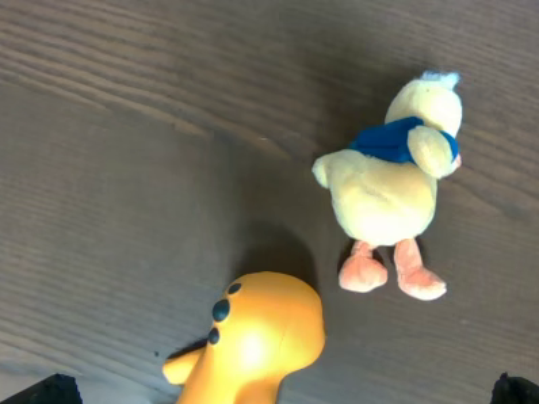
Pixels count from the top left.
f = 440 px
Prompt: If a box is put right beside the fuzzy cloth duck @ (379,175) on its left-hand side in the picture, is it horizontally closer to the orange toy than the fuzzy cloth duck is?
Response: Yes.

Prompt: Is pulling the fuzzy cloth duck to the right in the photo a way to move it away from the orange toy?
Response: Yes.

